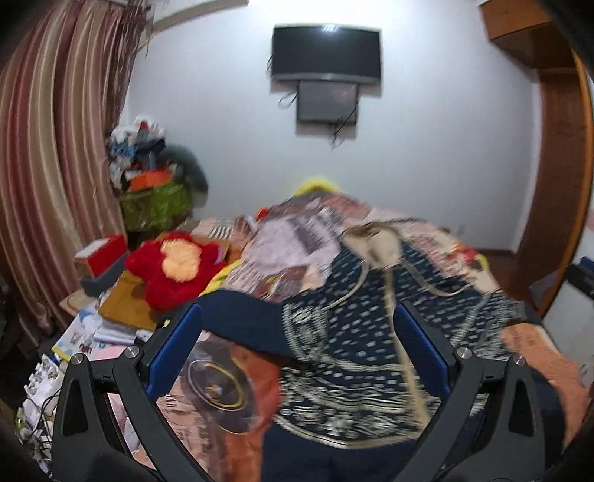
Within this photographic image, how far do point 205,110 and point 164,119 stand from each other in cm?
39.7

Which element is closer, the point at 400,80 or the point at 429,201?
the point at 400,80

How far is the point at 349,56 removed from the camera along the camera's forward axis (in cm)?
112.3

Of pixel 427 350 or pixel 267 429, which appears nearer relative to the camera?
pixel 427 350

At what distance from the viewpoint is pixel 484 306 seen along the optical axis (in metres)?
0.373

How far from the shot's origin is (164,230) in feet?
4.446

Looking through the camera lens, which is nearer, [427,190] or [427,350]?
[427,350]

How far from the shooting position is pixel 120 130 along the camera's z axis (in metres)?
1.242

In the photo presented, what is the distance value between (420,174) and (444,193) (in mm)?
277

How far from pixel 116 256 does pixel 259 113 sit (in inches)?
50.36

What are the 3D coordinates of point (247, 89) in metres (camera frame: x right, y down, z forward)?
(-0.356, -1.062, 1.343)

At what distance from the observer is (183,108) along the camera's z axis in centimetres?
140.9

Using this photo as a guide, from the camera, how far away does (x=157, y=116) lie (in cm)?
143.1

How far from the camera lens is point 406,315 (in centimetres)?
10.1

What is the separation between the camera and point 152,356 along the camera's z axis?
68 millimetres

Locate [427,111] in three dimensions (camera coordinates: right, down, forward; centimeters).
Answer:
(95.2, -93.0, 127.2)

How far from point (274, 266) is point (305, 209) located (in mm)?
323

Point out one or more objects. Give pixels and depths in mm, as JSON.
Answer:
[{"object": "jacket", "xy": [353, 333], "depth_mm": 413}, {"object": "plain navy sleeve", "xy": [237, 311], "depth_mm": 404}]
